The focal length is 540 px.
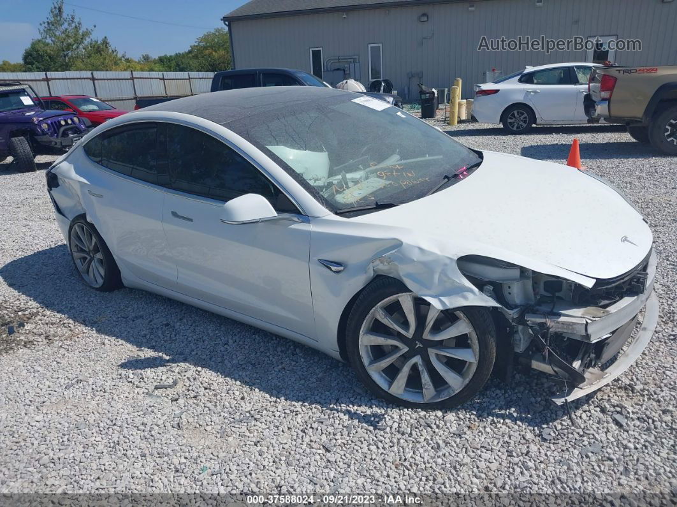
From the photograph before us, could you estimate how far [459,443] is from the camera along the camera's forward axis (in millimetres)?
2656

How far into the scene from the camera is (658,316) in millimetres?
3656

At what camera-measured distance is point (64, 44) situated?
155 ft

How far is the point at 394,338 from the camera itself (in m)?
2.88

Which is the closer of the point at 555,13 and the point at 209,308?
the point at 209,308

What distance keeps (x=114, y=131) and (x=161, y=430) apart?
8.34 feet

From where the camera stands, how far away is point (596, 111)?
9328 mm

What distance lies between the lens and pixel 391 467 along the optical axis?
2.55 meters

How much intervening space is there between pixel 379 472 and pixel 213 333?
5.94 feet

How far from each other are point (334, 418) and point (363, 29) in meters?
23.5

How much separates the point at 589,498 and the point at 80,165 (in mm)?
4367

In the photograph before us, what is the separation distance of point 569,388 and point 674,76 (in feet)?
27.2

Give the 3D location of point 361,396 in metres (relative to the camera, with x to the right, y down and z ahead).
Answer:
(0.13, 0.82, 3.07)

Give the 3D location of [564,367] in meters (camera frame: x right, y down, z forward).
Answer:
(1.09, 0.55, 2.59)

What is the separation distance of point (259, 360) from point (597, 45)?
21.7 meters

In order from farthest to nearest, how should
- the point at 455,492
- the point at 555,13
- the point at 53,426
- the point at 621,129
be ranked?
1. the point at 555,13
2. the point at 621,129
3. the point at 53,426
4. the point at 455,492

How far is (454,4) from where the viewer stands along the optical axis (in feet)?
72.2

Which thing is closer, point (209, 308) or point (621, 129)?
point (209, 308)

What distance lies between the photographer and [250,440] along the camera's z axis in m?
2.80

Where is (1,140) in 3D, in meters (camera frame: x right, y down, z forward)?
(-7.19, -2.41, 11.48)

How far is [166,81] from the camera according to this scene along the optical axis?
100 ft

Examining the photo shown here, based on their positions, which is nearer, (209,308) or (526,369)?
(526,369)

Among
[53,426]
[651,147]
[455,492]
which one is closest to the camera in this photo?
[455,492]
